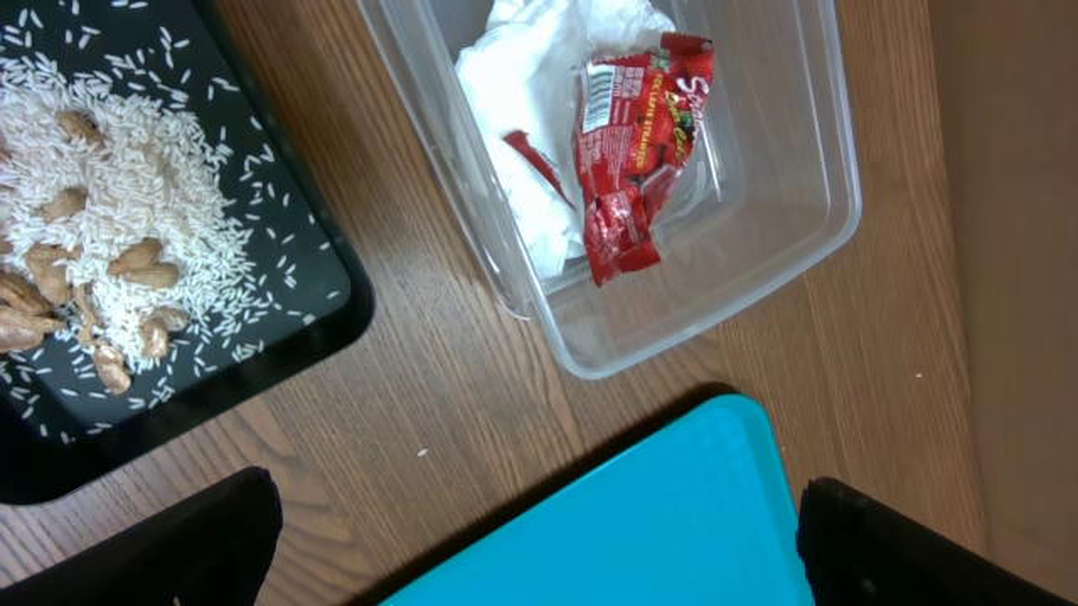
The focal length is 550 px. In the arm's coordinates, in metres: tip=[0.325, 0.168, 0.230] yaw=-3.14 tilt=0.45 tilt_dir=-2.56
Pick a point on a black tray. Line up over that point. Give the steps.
Black tray: pixel (46, 468)
Going straight down, the gripper lands at: (384, 279)
Gap right in the image: about -0.166 m
Gap up in the image: about -0.085 m
Image right, in the arm's axes = (cos(yaw), sin(yaw)) = (cos(-3.14), sin(-3.14)) = (-1.000, -0.002)
Image up, in the arm's axes = (-sin(yaw), cos(yaw)) = (0.002, -1.000)
Move = gap right * image right + gap up * image up = -0.166 * (-1.000, -0.002) + (-0.085) * (0.002, -1.000) = (0.166, 0.085) m
Target = tip + move = (0.325, 0.168) + (0.166, 0.085) = (0.491, 0.253) m
Distance to move = sqrt(0.166^2 + 0.085^2) = 0.186 m
Lined up before moving (within 0.02 m)? 0.186 >= 0.02, so no
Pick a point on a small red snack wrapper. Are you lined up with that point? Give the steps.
Small red snack wrapper: pixel (645, 90)
Going straight down, the gripper lands at: (384, 279)
Gap right in the image: about 0.120 m
Gap up in the image: about 0.100 m
Image right, in the arm's axes = (cos(yaw), sin(yaw)) = (cos(-3.14), sin(-3.14)) = (-1.000, -0.002)
Image up, in the arm's axes = (-sin(yaw), cos(yaw)) = (0.002, -1.000)
Move = gap right * image right + gap up * image up = 0.120 * (-1.000, -0.002) + 0.100 * (0.002, -1.000) = (-0.120, -0.100) m
Target = tip + move = (0.325, 0.168) + (-0.120, -0.100) = (0.205, 0.068) m
Distance to move = sqrt((-0.120)^2 + (-0.100)^2) = 0.156 m
Lined up (within 0.02 m)? 0.156 >= 0.02, so no
